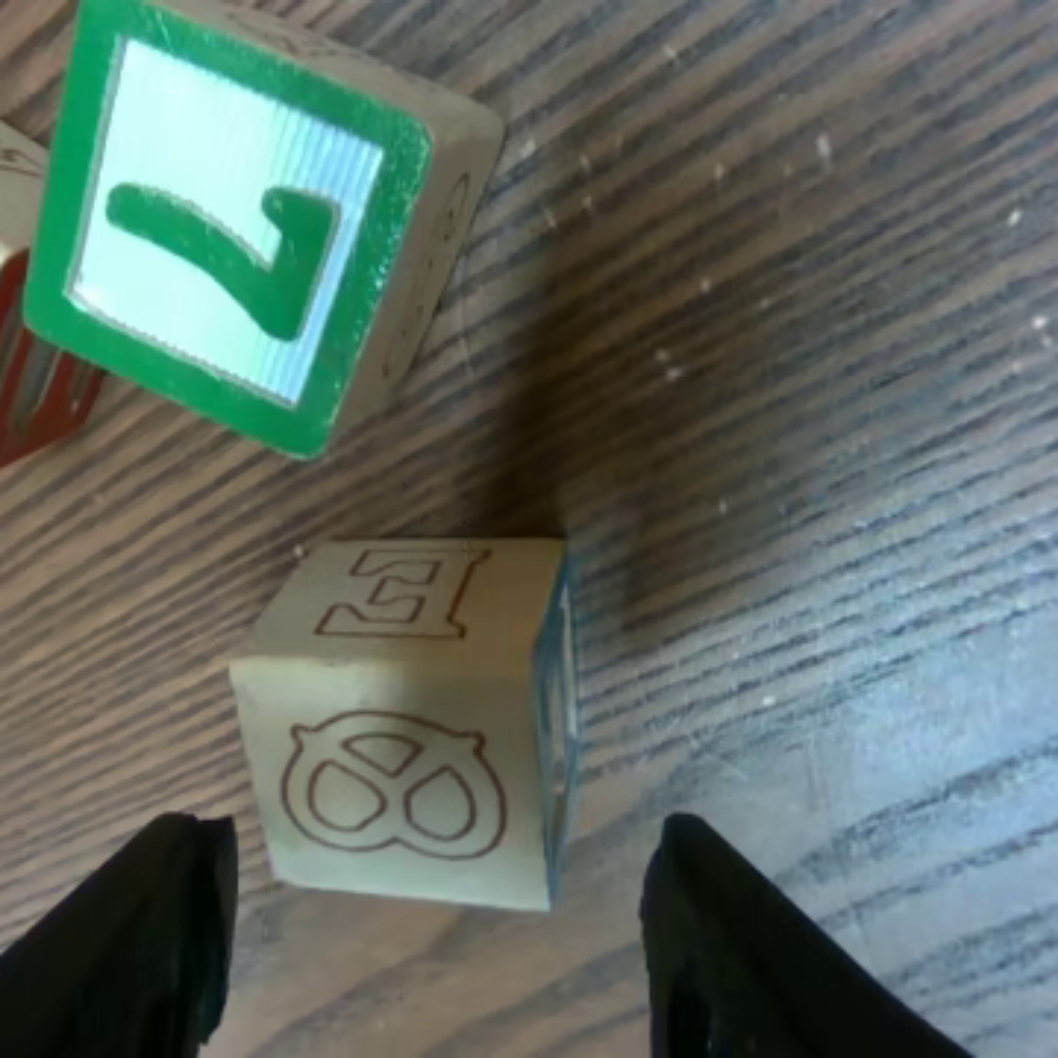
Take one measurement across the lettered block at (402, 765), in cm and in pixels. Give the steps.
True span ≈ 3.9 cm
Opposite edges: (402, 542), (402, 894)
Span in the image = 894 - 542 = 352 px
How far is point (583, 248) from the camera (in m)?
0.098
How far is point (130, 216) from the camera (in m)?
0.077
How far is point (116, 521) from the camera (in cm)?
12.8
